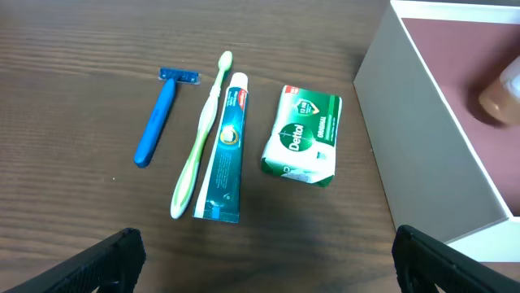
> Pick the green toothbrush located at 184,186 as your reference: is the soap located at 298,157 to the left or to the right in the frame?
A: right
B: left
A
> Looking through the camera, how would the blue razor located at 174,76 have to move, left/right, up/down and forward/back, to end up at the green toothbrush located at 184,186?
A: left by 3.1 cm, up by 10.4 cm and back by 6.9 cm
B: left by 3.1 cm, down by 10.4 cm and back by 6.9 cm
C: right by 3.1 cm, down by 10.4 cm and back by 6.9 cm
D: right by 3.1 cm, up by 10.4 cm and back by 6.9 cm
C
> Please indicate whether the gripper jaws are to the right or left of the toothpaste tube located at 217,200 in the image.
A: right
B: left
A
